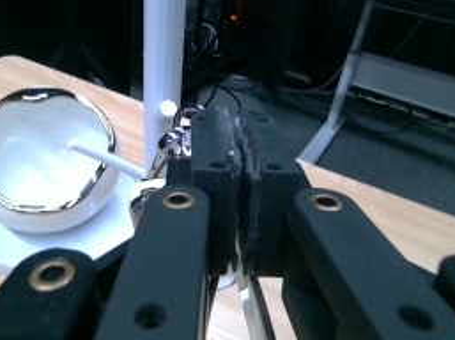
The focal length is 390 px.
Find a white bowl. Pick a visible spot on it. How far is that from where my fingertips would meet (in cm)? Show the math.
Where the fingertips would meet: pixel (228, 149), depth ≈ 11.2 cm
White bowl: pixel (39, 185), depth ≈ 38.6 cm
Forward = object depth - fingertip depth = 38.6 - 11.2 = 27.4 cm
Right of the fingertips ≈ -16.8 cm
Down from the fingertips ≈ 5.2 cm
Distance = √(forward² + right² + down²) = √(27.4² + (-16.8)² + 5.2²) = 32.6 cm
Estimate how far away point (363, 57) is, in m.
1.51
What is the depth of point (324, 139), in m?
1.63
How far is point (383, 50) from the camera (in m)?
1.69
